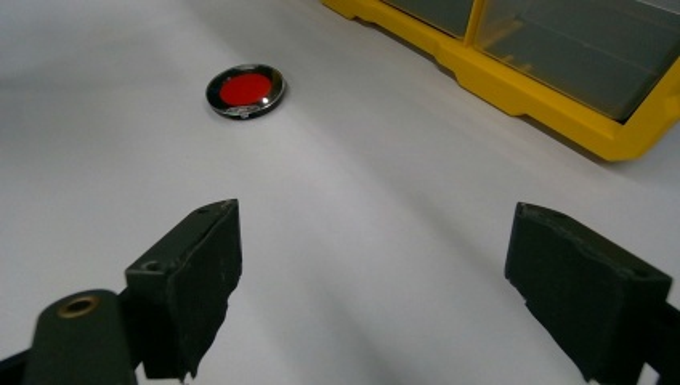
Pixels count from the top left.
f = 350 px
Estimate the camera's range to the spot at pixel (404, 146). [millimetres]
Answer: about 241 millimetres
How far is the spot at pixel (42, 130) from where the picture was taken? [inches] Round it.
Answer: about 11 inches
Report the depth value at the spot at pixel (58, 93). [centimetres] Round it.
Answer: about 30 centimetres
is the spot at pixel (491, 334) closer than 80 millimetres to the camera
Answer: nope
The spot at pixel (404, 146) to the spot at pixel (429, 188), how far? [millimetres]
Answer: about 38 millimetres
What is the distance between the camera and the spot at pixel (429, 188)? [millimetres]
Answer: about 218 millimetres
